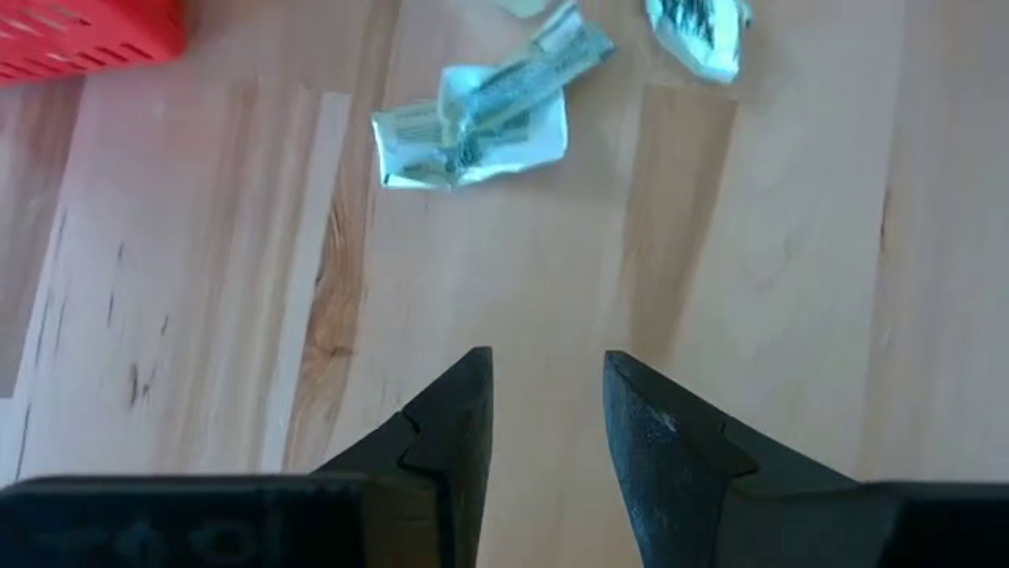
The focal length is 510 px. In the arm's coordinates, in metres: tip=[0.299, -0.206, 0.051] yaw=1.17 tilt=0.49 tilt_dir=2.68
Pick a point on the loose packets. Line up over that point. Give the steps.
Loose packets: pixel (473, 127)
Spot straight below the gripper: (536, 371)
Error right in the image ~ -0.020 m
Error up in the image ~ 0.074 m
Image right, in the arm's axes = (cos(yaw), sin(yaw)) = (cos(1.17), sin(1.17)) = (0.390, 0.921)
Image up, in the arm's axes = (-sin(yaw), cos(yaw)) = (-0.921, 0.390)
Move = error right * image right + error up * image up = -0.020 * (0.390, 0.921) + 0.074 * (-0.921, 0.390) = (-0.076, 0.010) m
Target = tip + move = (0.299, -0.206) + (-0.076, 0.010) = (0.223, -0.196) m
Distance to move = sqrt((-0.076)**2 + 0.010**2) = 0.077 m
Lined up before moving (within 0.02 m)? 0.077 >= 0.02, so no
